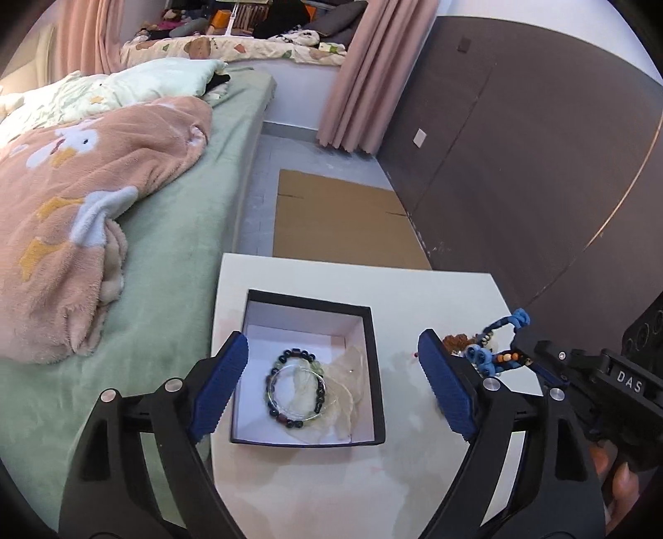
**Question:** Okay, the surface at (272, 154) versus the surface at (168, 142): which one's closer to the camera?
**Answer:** the surface at (168, 142)

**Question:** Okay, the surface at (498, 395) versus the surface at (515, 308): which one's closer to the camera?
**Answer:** the surface at (498, 395)

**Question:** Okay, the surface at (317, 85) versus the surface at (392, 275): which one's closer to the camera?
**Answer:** the surface at (392, 275)

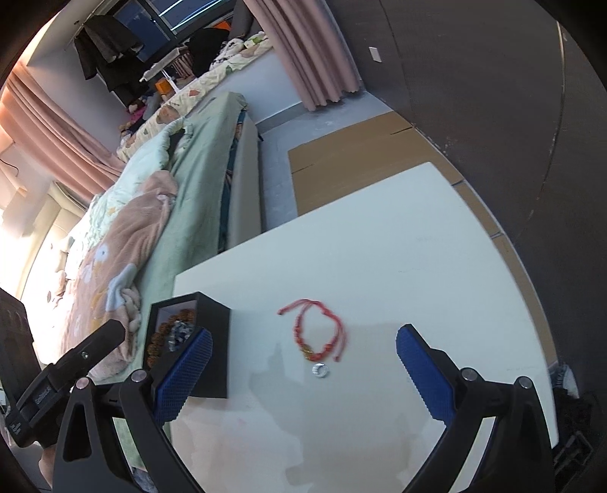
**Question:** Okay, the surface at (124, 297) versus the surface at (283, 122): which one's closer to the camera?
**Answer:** the surface at (124, 297)

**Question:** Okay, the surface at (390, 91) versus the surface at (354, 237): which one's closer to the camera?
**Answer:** the surface at (354, 237)

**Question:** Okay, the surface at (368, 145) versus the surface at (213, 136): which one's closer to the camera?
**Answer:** the surface at (213, 136)

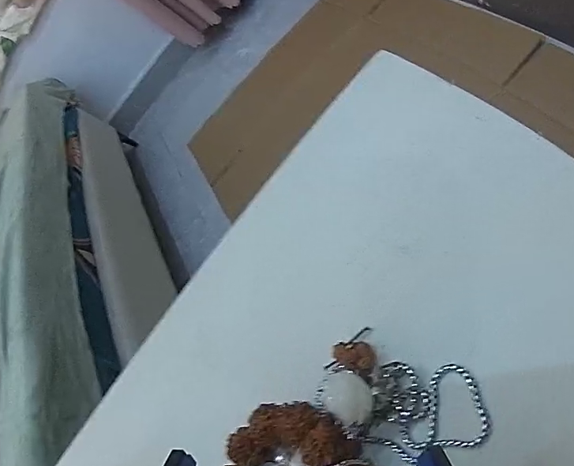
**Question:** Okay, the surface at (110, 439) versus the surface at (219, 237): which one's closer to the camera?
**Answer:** the surface at (110, 439)

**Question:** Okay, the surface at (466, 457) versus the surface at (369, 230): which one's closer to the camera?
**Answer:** the surface at (466, 457)

